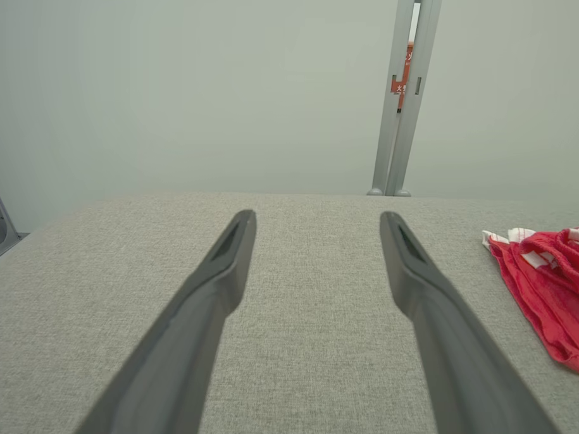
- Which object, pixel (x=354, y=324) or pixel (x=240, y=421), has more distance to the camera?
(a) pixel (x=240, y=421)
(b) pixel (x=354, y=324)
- (b)
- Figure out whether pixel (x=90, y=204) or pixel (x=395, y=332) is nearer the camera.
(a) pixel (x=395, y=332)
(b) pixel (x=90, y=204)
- (a)
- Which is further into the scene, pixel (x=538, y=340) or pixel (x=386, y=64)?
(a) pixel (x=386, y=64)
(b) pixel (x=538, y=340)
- (a)
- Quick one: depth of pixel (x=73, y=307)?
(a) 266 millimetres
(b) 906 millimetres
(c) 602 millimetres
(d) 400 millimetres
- (a)
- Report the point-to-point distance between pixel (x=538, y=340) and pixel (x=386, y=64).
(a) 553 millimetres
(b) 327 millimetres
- (a)
